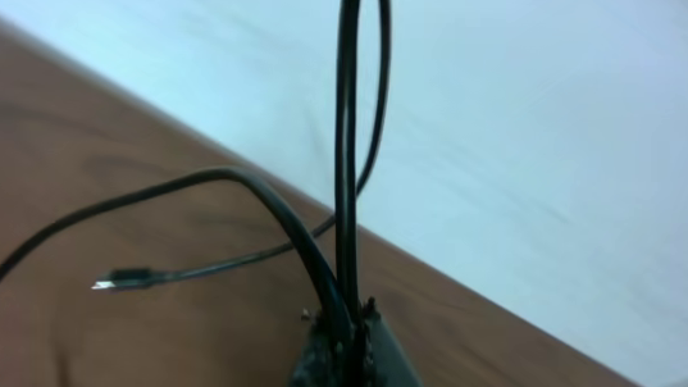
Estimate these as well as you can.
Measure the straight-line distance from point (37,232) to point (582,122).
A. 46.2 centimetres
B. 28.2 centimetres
A
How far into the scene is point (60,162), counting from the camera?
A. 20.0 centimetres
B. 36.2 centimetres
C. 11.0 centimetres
B
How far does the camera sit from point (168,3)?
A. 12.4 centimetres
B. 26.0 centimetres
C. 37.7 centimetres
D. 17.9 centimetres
C
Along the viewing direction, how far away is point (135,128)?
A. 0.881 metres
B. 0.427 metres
B
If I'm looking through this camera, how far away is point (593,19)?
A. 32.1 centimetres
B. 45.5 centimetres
A
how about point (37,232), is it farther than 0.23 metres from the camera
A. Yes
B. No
A
